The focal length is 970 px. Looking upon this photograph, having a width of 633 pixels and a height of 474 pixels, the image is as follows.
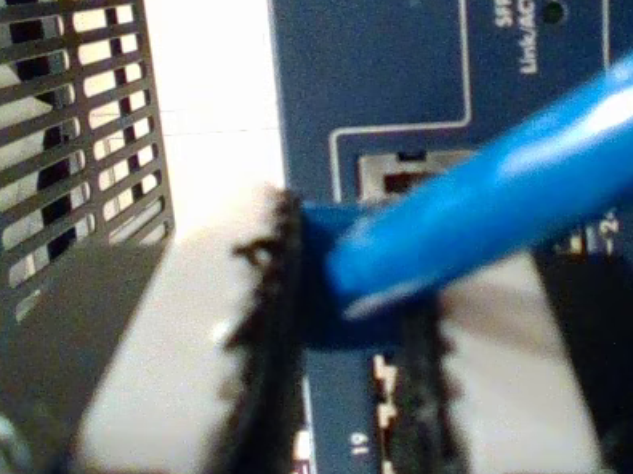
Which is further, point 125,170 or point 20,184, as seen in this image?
point 125,170

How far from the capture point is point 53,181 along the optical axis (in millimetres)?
418

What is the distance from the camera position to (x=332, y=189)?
0.395 feet

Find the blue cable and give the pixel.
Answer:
[624,135]

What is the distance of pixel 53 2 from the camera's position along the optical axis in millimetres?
424

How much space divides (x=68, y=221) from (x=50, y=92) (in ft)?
0.182

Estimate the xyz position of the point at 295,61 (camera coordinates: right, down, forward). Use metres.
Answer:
(-0.002, -0.021, 0.117)

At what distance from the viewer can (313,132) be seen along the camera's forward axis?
11.9cm

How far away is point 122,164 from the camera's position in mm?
505

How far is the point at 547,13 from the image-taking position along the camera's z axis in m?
0.111

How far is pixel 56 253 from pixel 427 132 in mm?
322

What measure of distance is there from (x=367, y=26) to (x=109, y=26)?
1.348 feet

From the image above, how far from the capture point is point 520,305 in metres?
0.080

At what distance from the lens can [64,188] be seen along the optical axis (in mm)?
426

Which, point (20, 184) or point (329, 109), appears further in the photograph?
point (20, 184)

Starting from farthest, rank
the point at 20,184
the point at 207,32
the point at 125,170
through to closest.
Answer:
1. the point at 207,32
2. the point at 125,170
3. the point at 20,184

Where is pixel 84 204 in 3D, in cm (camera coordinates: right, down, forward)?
(-10.4, -1.5, 44.6)

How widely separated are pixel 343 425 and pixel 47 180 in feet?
1.014
